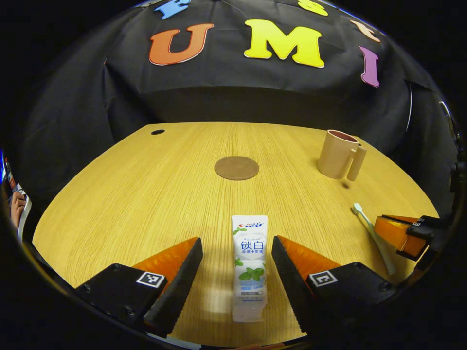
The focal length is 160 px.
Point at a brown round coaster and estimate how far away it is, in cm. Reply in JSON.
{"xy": [235, 168], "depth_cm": 32.6}
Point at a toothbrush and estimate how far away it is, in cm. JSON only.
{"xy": [356, 209], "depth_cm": 21.5}
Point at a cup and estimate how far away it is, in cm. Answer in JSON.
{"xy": [343, 149], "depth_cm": 25.0}
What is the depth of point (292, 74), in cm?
46.6
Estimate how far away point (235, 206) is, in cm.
23.5
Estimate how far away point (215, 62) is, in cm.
43.4
